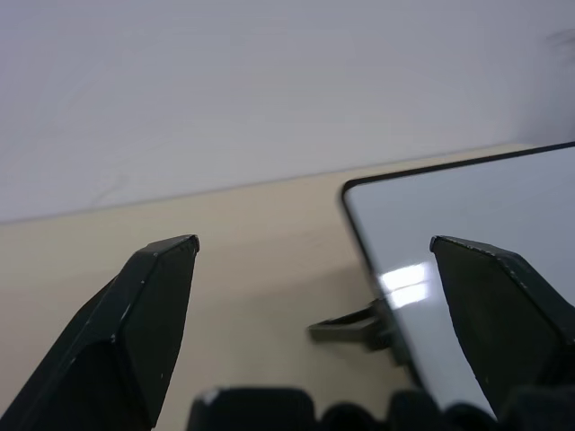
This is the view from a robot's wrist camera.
Distance of point <531, 313> relative to point <158, 369>? Report lengths in mm. 71 mm
Distance of point <477, 374> relative to point <470, 333>? Report lengths in mm. 9 mm
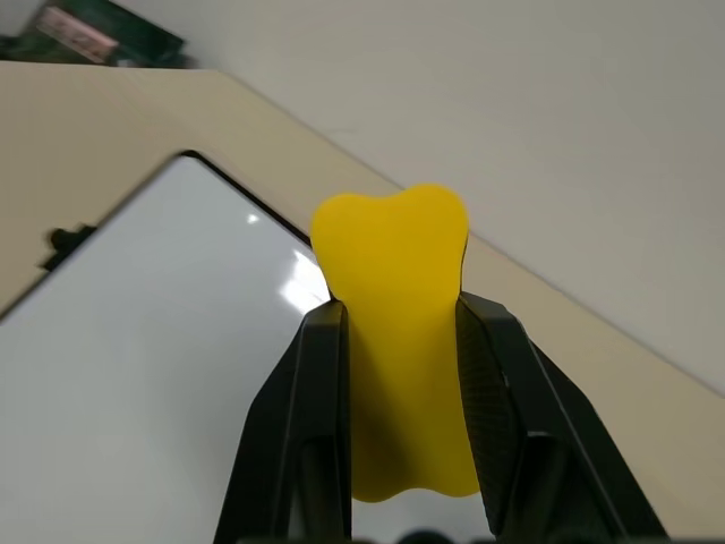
Distance of point <339, 504> relative to point <257, 399>? Report lengths in mm. 20 mm
Distance of point <487, 465> relative to point <292, 409>? Report lengths in mm. 36 mm
